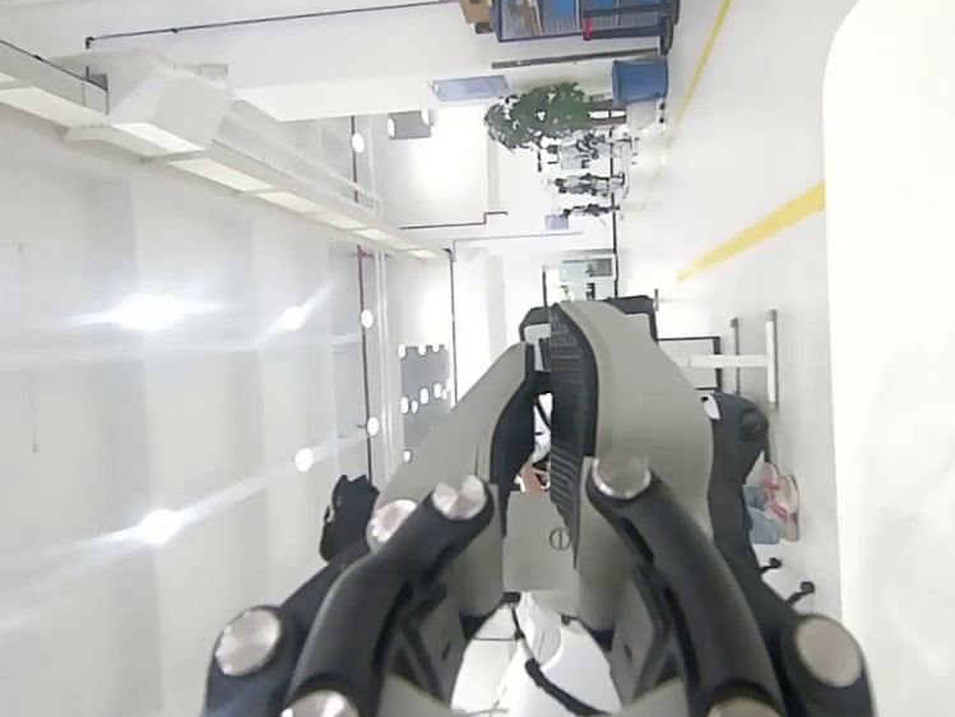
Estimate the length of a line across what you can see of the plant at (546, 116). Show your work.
Real size ≈ 109.6 cm
Endpoints: (491, 135), (591, 102)
Size in pixels = √((591 - 491)² + (135 - 102)²) = 105 px
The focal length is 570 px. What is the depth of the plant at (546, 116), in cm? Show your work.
Depth = focal length × real size / size in pixels = 570 × 109.6 / 105 = 595.0 cm
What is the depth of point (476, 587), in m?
0.086
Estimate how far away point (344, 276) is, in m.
7.238
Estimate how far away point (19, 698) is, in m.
3.578
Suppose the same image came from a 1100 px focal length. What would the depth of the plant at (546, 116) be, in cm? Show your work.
Depth = focal length × real size / size in pixels = 1100 × 109.6 / 105 = 1148.2 cm
